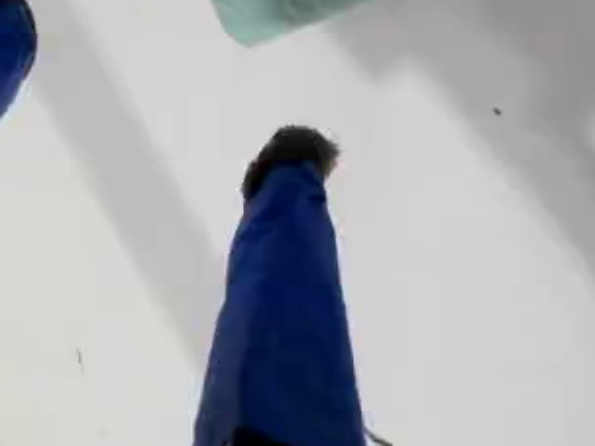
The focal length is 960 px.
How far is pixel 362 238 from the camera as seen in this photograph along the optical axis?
0.781 feet

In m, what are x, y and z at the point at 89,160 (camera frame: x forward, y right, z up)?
(0.273, -0.060, 0.018)

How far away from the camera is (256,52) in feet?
0.750

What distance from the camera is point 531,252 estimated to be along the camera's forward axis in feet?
0.710

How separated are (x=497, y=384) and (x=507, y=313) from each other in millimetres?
20

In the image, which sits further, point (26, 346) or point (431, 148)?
point (26, 346)

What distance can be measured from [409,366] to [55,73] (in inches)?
4.92

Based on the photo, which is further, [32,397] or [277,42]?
[32,397]

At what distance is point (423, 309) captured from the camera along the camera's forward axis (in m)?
0.238

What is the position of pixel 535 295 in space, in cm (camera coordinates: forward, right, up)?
(22.1, 5.3, -1.6)

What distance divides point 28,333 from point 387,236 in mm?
148

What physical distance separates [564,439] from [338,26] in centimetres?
11.0

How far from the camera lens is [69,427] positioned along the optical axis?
0.335 meters

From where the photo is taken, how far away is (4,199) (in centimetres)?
30.0

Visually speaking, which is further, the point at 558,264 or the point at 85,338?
the point at 85,338

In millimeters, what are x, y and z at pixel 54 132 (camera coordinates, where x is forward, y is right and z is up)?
(276, -71, 26)

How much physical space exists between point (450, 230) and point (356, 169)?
26 mm

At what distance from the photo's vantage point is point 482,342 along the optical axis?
0.233 m

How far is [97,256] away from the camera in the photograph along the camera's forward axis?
0.288 meters

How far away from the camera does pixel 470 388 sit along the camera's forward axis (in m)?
0.240
